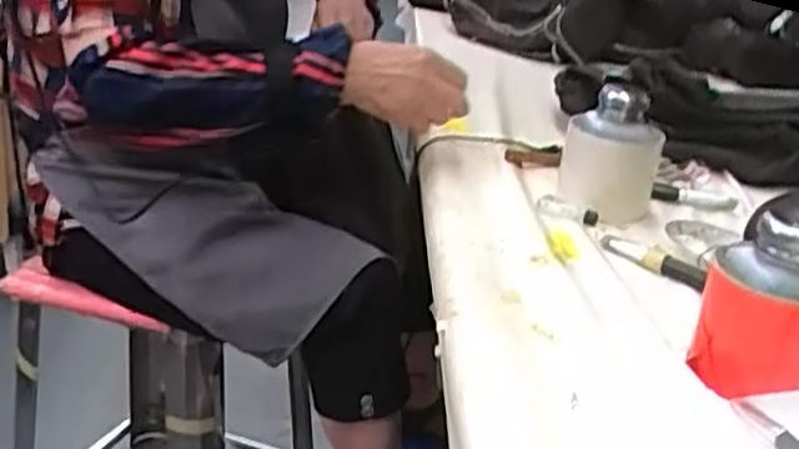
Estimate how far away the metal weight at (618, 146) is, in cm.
70.7
